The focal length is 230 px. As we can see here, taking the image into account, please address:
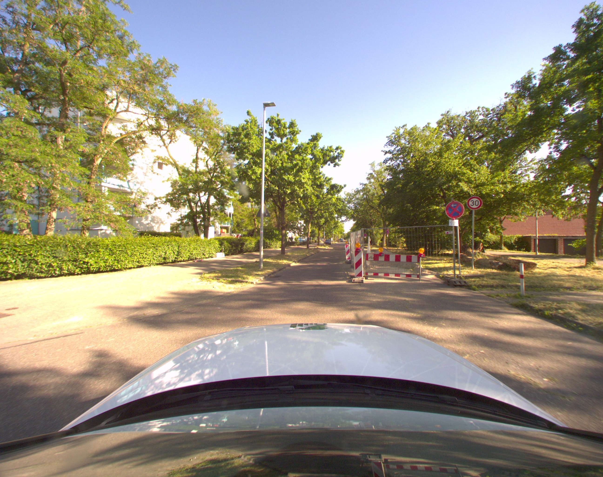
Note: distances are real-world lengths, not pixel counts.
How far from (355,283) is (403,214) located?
14.8 meters

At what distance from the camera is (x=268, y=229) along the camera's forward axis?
33481 millimetres

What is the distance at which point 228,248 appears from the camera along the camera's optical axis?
62.6 ft

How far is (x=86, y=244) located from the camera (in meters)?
9.02

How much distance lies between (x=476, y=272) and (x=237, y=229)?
5467 centimetres

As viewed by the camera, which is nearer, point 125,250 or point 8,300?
point 8,300

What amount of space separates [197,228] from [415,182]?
21334 millimetres

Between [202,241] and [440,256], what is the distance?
18206mm

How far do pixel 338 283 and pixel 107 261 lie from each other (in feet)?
31.5

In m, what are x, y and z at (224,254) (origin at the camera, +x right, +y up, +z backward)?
(-6.58, -1.43, -18.32)

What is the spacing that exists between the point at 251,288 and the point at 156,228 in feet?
92.7

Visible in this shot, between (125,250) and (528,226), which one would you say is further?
(528,226)

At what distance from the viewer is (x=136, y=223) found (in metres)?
26.6

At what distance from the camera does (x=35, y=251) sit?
8001 millimetres

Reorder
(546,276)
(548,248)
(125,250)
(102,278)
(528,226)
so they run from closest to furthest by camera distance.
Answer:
(546,276) → (102,278) → (125,250) → (548,248) → (528,226)

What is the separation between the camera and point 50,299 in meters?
5.94

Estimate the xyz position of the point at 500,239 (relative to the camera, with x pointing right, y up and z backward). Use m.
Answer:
(25.26, -0.33, -29.34)

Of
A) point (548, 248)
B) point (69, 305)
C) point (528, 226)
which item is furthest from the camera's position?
point (528, 226)

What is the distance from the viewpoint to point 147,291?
6962mm

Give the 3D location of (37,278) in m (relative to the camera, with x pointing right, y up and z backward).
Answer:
(-10.08, -1.54, -8.47)

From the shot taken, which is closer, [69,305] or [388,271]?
[69,305]

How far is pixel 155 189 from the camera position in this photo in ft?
97.0

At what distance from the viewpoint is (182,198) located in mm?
19873
